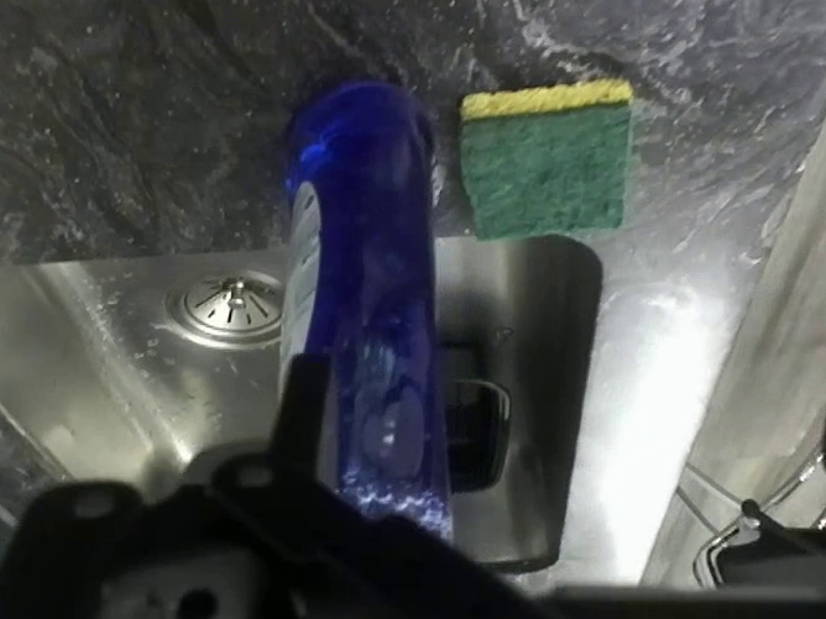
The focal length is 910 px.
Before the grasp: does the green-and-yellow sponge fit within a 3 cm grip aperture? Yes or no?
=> no
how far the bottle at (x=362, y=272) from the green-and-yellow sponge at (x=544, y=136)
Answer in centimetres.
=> 11.1 cm
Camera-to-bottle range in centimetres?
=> 31.6 cm
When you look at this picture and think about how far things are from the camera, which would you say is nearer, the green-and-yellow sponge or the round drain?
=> the green-and-yellow sponge
